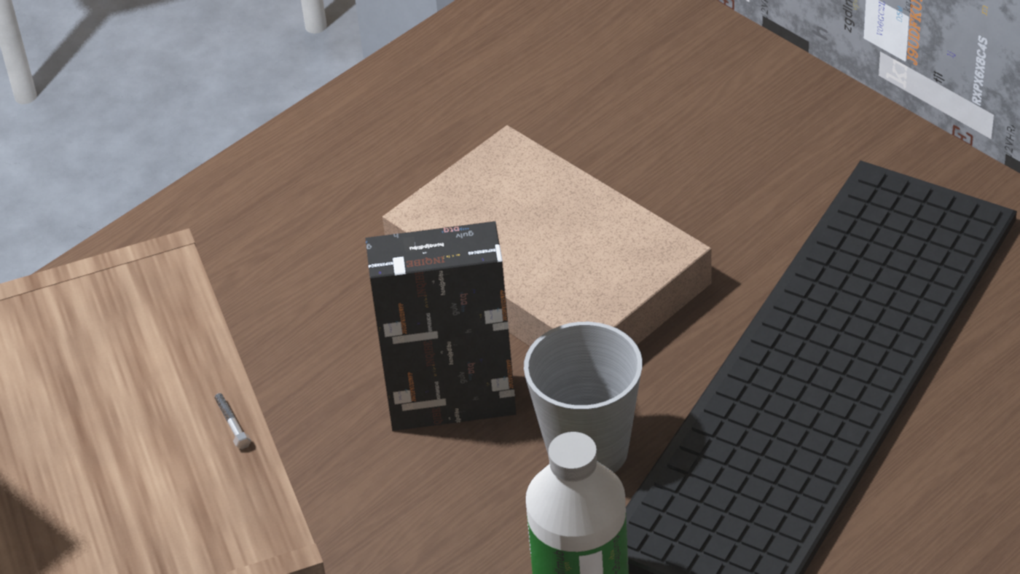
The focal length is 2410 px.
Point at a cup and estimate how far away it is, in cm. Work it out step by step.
Location: (586, 379)
Endpoints: (528, 384), (635, 402)
Size in the image = √((635 − 528)² + (402 − 384)²) = 109 px
Real size ≈ 7.4 cm
Distance from the camera = focal length × real size ÷ size in the image = 2410 × 7.4 ÷ 109 = 163.6 cm
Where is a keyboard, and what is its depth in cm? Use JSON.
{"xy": [814, 380], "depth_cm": 172.7}
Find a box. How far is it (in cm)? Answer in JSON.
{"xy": [562, 240], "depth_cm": 181.2}
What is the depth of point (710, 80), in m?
1.988
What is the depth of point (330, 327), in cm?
181.7
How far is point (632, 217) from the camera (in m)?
1.825
